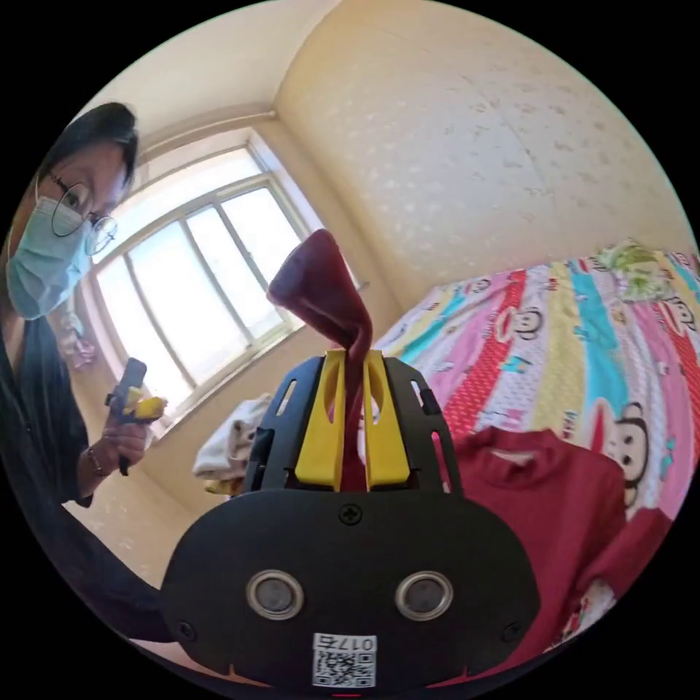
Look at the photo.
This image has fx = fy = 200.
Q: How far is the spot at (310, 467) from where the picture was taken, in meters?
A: 0.062 meters
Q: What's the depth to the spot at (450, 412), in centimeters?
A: 40.4 centimeters
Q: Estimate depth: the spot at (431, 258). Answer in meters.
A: 1.145 meters
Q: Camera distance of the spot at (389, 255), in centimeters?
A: 138.3 centimeters
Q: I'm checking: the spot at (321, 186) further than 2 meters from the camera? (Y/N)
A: N
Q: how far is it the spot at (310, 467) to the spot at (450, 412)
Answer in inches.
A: 16.6 inches
